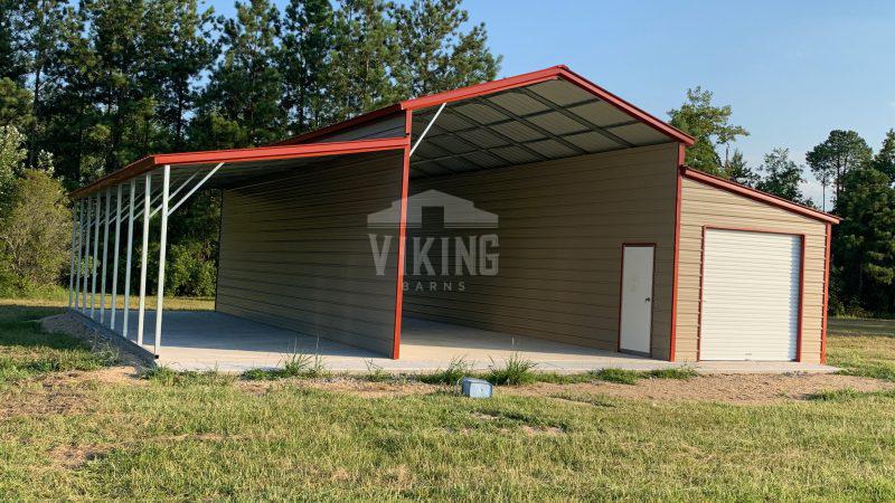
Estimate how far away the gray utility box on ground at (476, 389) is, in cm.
764.1
